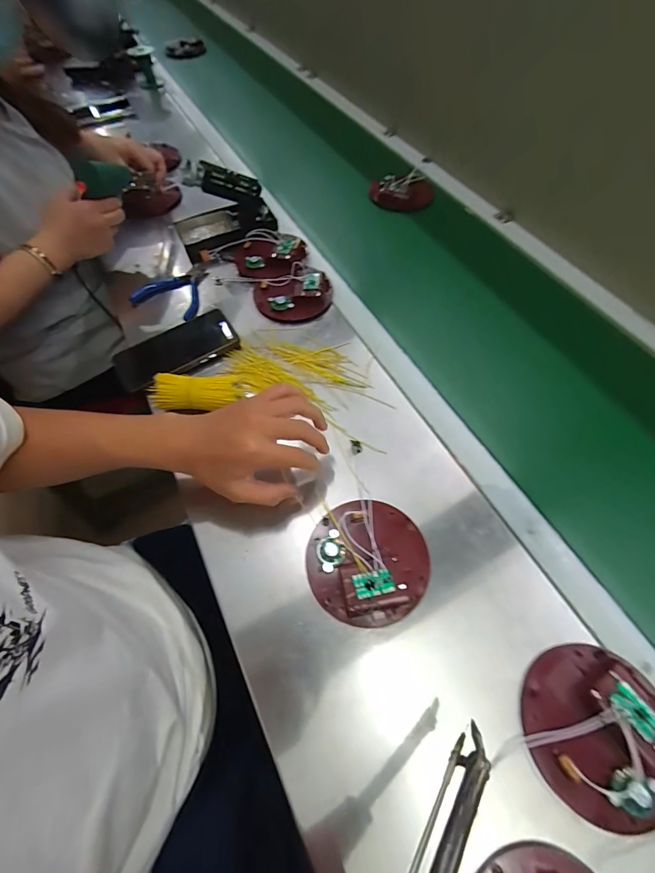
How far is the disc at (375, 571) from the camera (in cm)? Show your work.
Endpoints: (367, 499), (367, 628)
True size ~ 12.8 cm
Size in pixels = 628 - 499 = 129 px
Focal length ~ 380 px
Distance from the camera = focal length * true size / size in pixels = 380 * 12.8 / 129 = 37.7 cm
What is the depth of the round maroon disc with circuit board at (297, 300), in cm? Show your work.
Endpoints: (256, 308), (333, 291)
True size ~ 11.9 cm
Size in pixels = sqrt((333 - 256)**2 + (308 - 291)**2) = 79 px
Distance from the camera = focal length * true size / size in pixels = 380 * 11.9 / 79 = 57.2 cm
